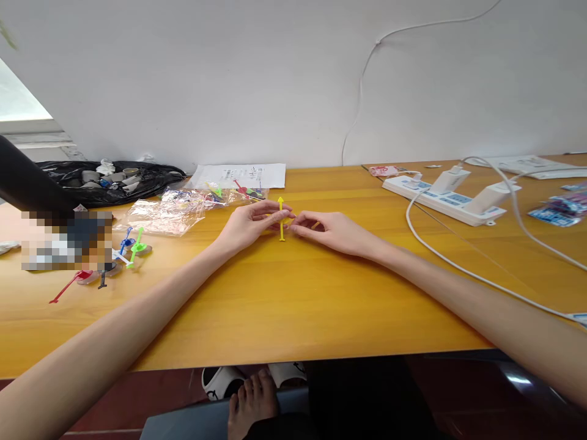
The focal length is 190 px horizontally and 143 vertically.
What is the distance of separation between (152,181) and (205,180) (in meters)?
0.128

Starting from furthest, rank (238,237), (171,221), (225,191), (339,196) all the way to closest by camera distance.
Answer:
1. (339,196)
2. (225,191)
3. (171,221)
4. (238,237)

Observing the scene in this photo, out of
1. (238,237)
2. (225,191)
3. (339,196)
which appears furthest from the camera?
(339,196)

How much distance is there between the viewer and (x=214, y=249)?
9.80 inches

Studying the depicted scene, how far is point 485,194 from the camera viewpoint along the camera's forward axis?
14.33 inches

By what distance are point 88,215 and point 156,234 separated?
337mm

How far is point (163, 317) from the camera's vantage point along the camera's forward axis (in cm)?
19.3

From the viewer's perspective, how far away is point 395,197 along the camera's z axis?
474 millimetres

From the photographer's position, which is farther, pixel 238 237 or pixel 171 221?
pixel 171 221

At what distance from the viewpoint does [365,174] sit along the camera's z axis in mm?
599

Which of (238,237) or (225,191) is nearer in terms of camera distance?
(238,237)

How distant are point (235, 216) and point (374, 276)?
22.7cm

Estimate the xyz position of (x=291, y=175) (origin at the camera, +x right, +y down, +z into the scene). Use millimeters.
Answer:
(-9, -201, 659)

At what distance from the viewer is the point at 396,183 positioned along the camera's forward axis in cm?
49.7

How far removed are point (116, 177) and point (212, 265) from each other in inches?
20.53

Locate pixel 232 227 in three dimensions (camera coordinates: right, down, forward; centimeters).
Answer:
(-9.1, 1.5, 27.7)

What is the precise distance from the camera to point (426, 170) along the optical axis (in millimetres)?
638

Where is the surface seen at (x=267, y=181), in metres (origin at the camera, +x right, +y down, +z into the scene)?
(-0.073, -0.140, 0.522)

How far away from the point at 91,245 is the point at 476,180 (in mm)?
1184

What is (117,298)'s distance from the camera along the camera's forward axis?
0.773 ft

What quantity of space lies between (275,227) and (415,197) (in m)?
0.318

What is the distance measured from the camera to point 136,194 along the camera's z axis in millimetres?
433

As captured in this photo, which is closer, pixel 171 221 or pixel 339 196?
pixel 171 221
